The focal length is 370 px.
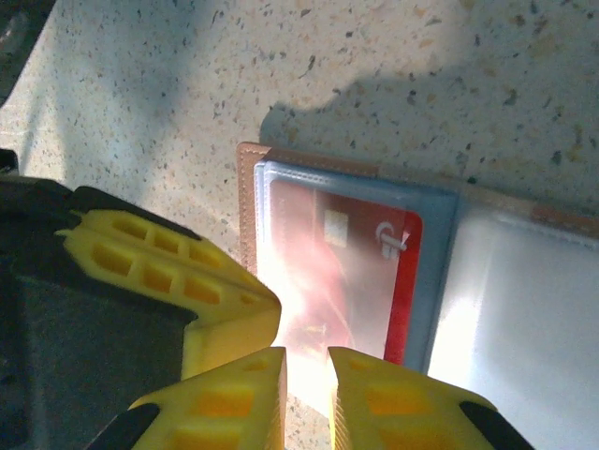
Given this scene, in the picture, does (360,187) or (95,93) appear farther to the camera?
(95,93)

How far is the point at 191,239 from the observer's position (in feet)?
0.392

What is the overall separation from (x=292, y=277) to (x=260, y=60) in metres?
0.077

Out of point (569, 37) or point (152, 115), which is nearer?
point (569, 37)

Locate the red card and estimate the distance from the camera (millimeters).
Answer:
[350,252], 111 millimeters

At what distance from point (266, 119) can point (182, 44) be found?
2.11 inches

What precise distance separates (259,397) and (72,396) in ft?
0.156

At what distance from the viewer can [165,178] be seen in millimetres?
190

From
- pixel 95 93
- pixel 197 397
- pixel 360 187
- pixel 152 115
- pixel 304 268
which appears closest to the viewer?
pixel 197 397

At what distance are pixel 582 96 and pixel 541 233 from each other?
0.105 ft

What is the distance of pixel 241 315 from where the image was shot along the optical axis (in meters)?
0.098

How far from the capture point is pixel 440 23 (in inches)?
3.53

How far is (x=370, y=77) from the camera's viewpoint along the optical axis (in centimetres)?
10.5

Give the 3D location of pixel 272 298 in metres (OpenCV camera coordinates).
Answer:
(-0.009, 0.022, 0.115)

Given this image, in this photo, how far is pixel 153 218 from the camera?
0.117m

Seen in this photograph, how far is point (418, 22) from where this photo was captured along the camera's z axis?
92 mm

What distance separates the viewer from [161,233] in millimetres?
113

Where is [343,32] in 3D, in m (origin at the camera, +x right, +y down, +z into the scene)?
(0.013, -0.057, 0.106)
